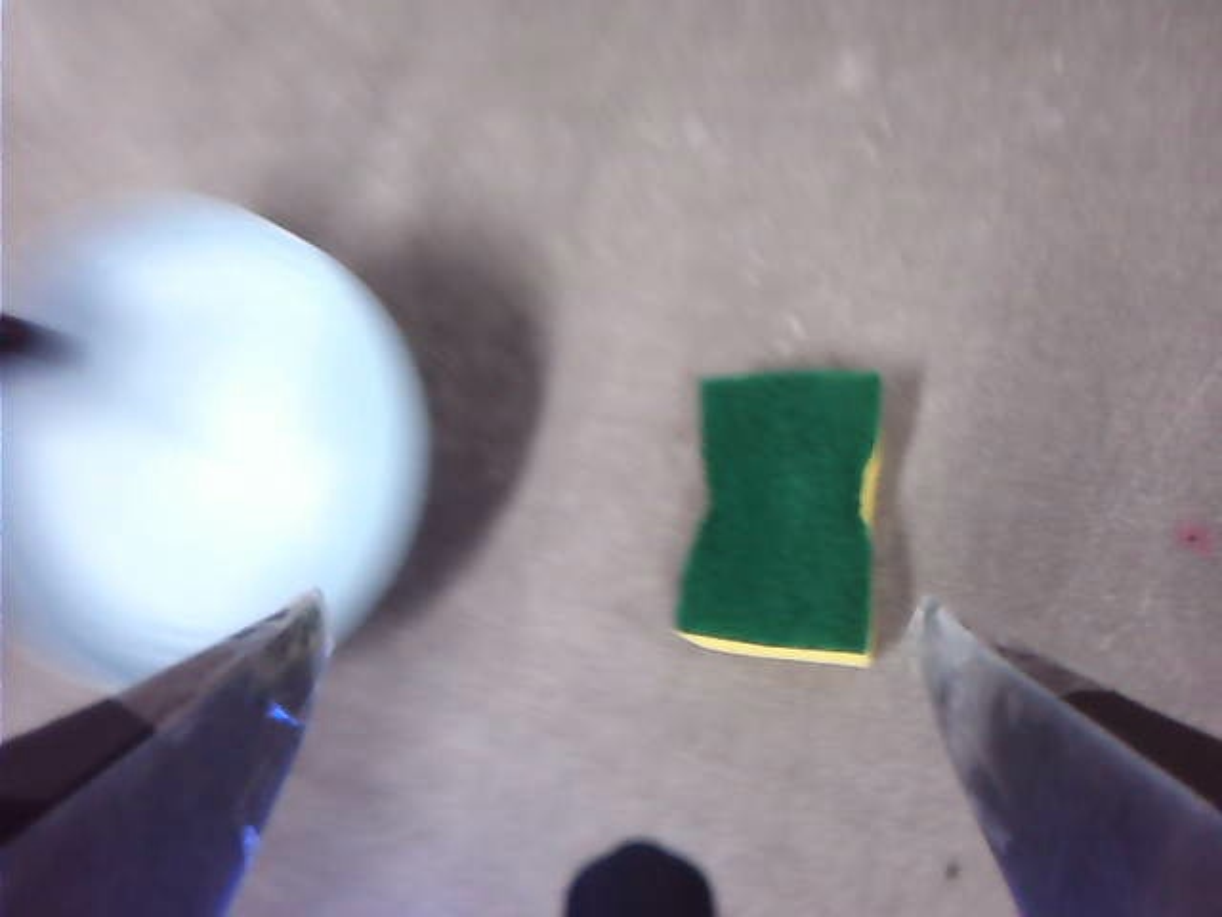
Query: is the sponge over 3.8 cm wide
Result: yes
Query: Length of the sponge in centimeters? Reply in plain English.
Result: The object referred to as the sponge is roughly 10 cm long.
Query: Depth comparison between the plate and the sponge: which is farther? Reply in plain English.
Result: Of the plate and the sponge, the one with the larger depth is the plate.
Query: Determine the distance from the sponge located at [783, 512] to the plate located at [193, 430]. Use centimeters. Reply in plain English.
Result: The plate lies at a distance from the sponge of about 28 cm.
